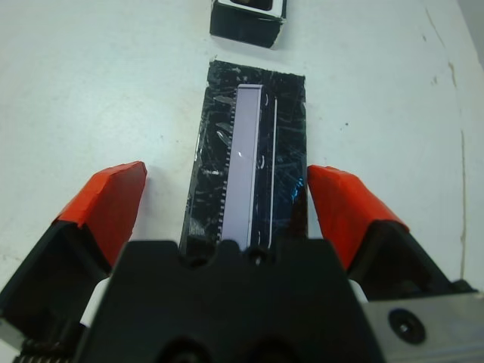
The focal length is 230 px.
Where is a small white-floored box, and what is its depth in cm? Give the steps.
Location: (252, 22)
Edge pixels: (210, 24), (283, 24)
Size in pixels = 283 - 210 = 73 px
Real size ≈ 4.8 cm
Depth = focal length * real size / size in pixels = 230 * 4.8 / 73 = 15.1 cm
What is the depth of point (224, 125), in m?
0.110
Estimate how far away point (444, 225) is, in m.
0.139
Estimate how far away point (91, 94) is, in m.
0.134
